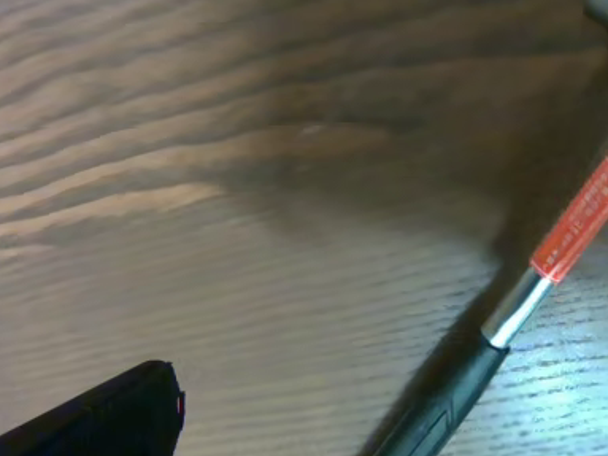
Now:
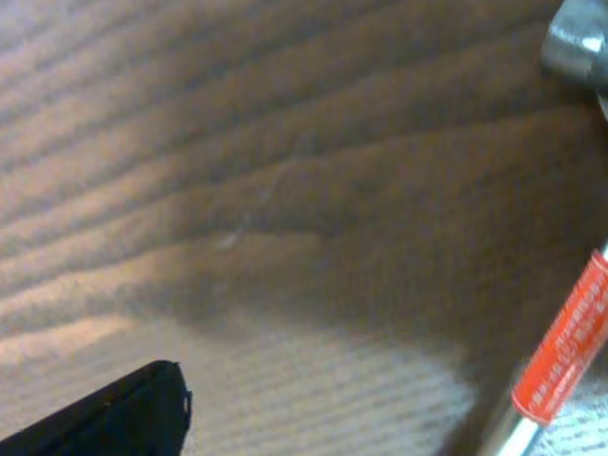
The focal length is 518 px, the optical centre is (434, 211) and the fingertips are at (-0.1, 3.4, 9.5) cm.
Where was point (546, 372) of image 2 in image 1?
[560, 240]
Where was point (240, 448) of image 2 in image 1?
[298, 301]
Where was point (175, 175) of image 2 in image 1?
[277, 73]
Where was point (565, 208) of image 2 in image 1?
[587, 127]
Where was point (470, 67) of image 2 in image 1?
[528, 9]
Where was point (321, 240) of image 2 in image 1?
[390, 135]
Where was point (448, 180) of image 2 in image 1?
[500, 95]
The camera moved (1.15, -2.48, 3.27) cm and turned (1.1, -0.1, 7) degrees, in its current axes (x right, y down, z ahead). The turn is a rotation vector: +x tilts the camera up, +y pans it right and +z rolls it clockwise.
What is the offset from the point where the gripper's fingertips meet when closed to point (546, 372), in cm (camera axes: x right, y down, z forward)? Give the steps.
Match in image 1: (560, 240)
Lens distortion: small
With the camera's turn undone = (560, 240) rotated by (-1.1, 0.1, -7) degrees = (564, 234)
Parallax in y = 234 - 372 = -138 px
Pixels from centre = 234 - 211 = 23 px
Depth = (focal length × move down - pixels from centre × move ahead) / parallax = (518 × (-2.48) - 23 × 3.27) / (-138) = (-1284.64 - 75.21) / (-138) = -1359.85 / (-138) = 9.9 cm
Right of the camera = (x - centre x) × depth / focal length = (546 - 434) × 9.9 / 518 = 2.1 cm
Down from the camera = (y - centre y) × depth / focal length = (372 - 211) × 9.9 / 518 = 3.1 cm
Offset = (right, down, depth) - fingertips = (2.1, 3.1, 9.9) - (-0.1, 3.4, 9.5) = (2.2, -0.3, 0.4) cm
Between the fingers? maybe
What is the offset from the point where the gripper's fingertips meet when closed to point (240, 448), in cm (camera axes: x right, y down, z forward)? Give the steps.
Match in image 1: (298, 301)
Lens distortion: small
With the camera's turn undone = (298, 301) rotated by (-1.1, 0.1, -7) degrees = (311, 327)
Parallax in y = 327 - 448 = -121 px
Pixels from centre = 327 - 211 = 116 px
Depth = (focal length × move down - pixels from centre × move ahead) / parallax = (518 × (-2.48) - 116 × 3.27) / (-121) = (-1284.64 - 379.32) / (-121) = -1663.96 / (-121) = 13.8 cm
Right of the camera = (x - centre x) × depth / focal length = (240 - 434) × 13.8 / 518 = -5.2 cm
Down from the camera = (y - centre y) × depth / focal length = (448 - 211) × 13.8 / 518 = 6.3 cm
Offset = (right, down, depth) - fingertips = (-5.2, 6.3, 13.8) - (-0.1, 3.4, 9.5) = (-5.1, 2.9, 4.3) cm
Between the fingers? no
